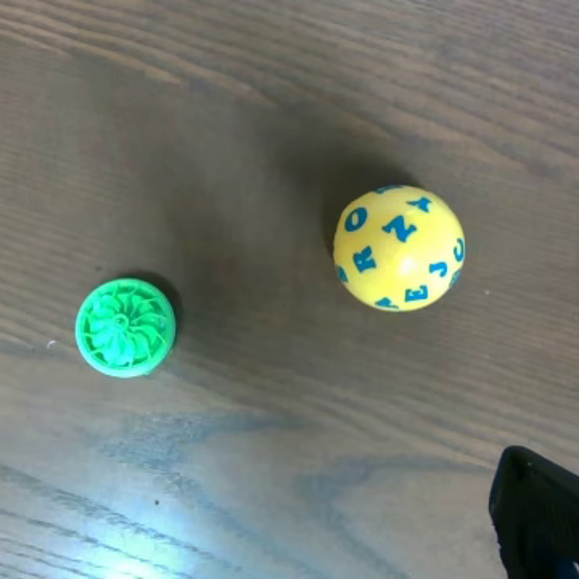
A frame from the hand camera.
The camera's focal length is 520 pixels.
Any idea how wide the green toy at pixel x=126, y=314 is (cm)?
5.1 centimetres
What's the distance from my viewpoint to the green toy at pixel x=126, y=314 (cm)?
27.1 centimetres
